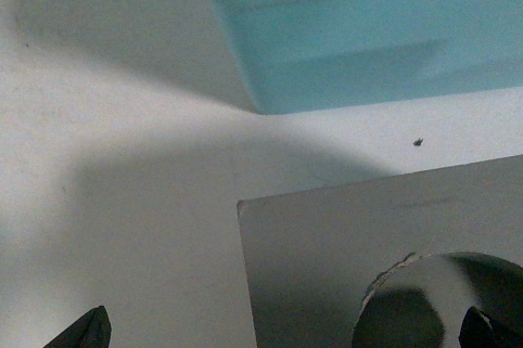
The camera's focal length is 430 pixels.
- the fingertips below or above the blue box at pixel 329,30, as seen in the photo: Below
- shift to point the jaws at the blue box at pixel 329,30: Right 1.6 cm, up 5.6 cm
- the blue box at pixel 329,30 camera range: 11.4 cm
